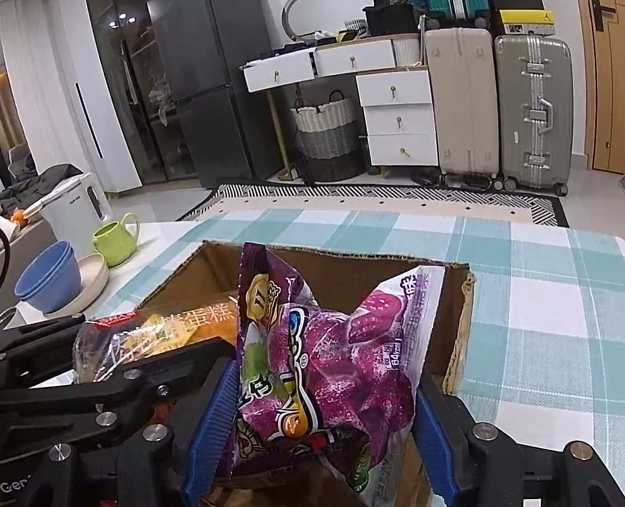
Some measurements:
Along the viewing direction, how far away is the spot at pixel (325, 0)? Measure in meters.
About 1.641 meters from the camera.
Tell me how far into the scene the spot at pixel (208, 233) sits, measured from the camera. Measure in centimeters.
56.7 centimeters from the camera.
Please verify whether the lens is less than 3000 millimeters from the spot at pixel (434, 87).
yep
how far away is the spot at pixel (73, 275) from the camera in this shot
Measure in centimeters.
58.0 centimeters, roughly.
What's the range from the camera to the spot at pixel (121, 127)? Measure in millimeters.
Estimated at 2505 millimeters.
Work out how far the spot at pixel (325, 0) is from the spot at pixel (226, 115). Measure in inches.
About 36.3 inches apart.
